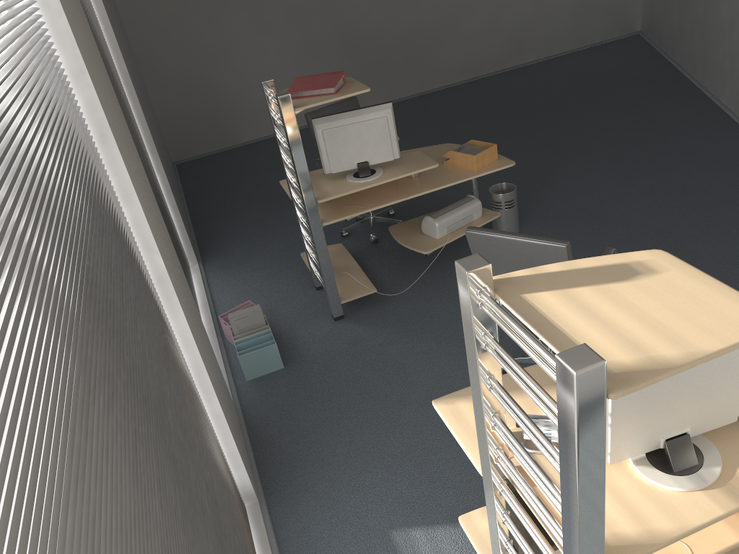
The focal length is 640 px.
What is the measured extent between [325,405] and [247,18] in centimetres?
562

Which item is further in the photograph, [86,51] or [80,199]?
[86,51]

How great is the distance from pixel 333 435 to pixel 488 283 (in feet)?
6.63

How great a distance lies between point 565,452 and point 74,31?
194 centimetres

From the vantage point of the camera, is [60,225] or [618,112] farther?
[618,112]

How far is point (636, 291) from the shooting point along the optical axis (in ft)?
5.26

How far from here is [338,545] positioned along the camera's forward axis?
9.38 ft

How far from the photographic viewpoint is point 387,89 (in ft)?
28.1

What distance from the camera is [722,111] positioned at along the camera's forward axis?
6.34m

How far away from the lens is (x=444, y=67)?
8.71 m

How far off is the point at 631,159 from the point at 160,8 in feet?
17.6

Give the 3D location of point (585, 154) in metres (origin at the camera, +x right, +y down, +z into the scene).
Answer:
(2.04, -1.16, 6.05)

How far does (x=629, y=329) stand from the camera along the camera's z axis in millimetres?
1483

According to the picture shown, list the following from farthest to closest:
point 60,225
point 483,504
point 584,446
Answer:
point 483,504, point 584,446, point 60,225

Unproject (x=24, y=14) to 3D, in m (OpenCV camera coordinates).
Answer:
(-0.92, -0.70, 1.71)

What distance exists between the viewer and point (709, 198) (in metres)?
4.91

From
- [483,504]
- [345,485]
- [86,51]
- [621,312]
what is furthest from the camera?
[345,485]

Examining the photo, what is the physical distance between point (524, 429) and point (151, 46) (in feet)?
23.4

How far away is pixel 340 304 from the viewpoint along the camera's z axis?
435cm

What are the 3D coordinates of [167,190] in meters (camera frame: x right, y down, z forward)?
(-1.61, -0.69, 5.09)

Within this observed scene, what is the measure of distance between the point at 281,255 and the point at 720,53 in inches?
190

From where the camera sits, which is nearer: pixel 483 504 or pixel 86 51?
pixel 86 51

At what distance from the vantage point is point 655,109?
6721 mm
